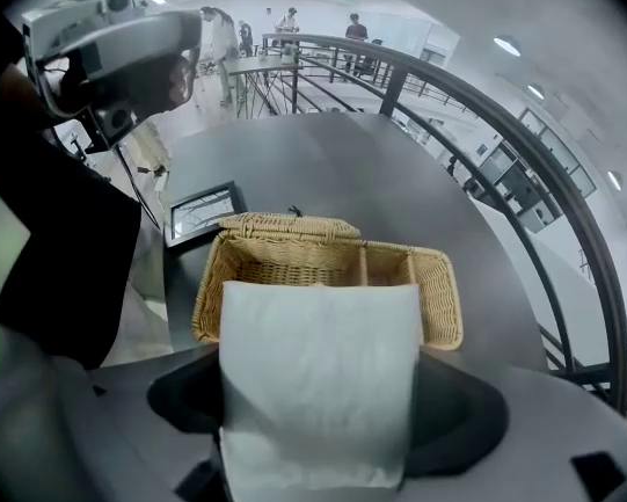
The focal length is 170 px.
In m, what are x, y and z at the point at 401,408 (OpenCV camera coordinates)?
(0.037, 0.067, 0.053)

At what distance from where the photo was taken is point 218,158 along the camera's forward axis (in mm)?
427

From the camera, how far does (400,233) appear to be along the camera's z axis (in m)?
0.354

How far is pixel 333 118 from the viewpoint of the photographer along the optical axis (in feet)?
1.903

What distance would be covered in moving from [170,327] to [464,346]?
536 millimetres

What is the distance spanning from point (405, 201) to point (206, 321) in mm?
466

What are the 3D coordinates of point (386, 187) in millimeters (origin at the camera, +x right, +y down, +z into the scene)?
(185, -165, 421)

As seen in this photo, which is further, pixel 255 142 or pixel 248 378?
pixel 255 142

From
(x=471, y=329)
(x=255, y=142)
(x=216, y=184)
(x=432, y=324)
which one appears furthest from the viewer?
(x=255, y=142)

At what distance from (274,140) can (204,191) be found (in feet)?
0.863

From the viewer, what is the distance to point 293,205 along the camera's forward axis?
1.131 feet

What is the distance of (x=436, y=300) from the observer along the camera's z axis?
0.743ft

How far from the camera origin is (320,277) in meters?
0.268

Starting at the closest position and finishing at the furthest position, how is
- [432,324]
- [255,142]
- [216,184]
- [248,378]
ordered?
[248,378] → [432,324] → [216,184] → [255,142]

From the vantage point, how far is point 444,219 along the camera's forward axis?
0.397 m

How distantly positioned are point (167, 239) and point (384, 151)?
2.053ft

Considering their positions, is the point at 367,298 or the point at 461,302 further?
the point at 461,302

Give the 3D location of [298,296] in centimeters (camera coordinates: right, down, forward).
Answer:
(-0.6, 1.8, 6.8)

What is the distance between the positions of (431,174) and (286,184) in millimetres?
465

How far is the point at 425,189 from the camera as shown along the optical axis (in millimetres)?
443

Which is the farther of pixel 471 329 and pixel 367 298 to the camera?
pixel 471 329

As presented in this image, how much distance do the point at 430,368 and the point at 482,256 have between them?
1.675ft

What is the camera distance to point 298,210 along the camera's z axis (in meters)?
0.345
